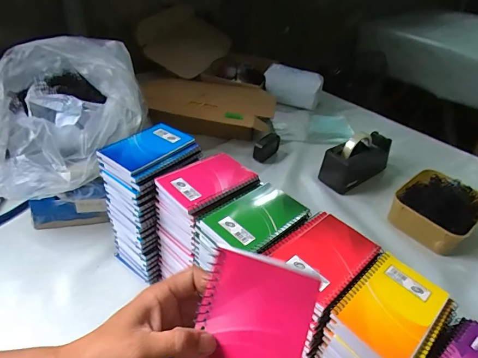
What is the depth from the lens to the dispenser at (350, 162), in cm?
90.5
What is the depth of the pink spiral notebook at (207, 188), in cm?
52.0
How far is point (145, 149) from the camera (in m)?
0.554
